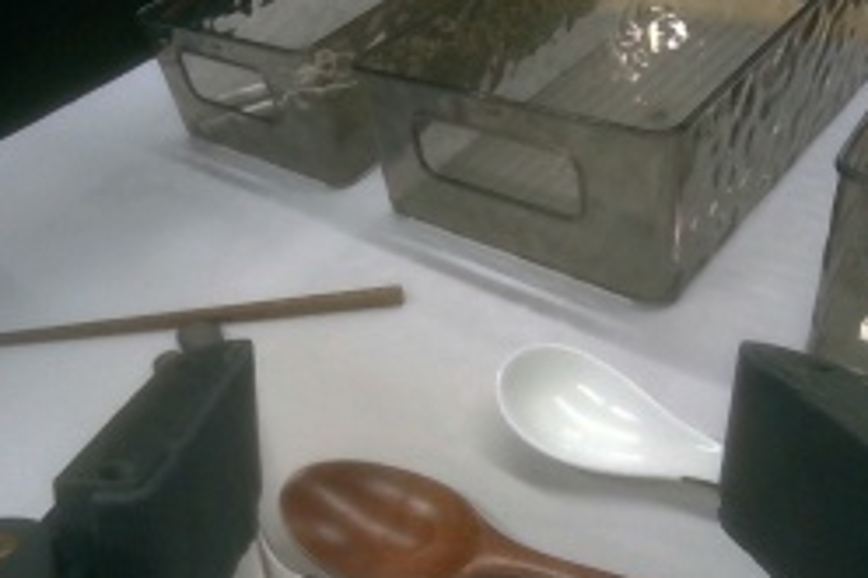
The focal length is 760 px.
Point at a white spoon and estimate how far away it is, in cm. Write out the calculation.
Location: (593, 418)
Endpoints: (501, 365), (696, 482)
Size in the image = √((696 - 501)² + (482 - 365)²) = 227 px
Actual size ≈ 7.1 cm
Distance = focal length × actual size / size in the image = 760 × 7.1 / 227 = 23.8 cm
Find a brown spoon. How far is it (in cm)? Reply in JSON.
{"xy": [505, 562], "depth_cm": 21.6}
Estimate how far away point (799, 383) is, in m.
0.09
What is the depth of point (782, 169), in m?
0.33
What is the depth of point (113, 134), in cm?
50.2
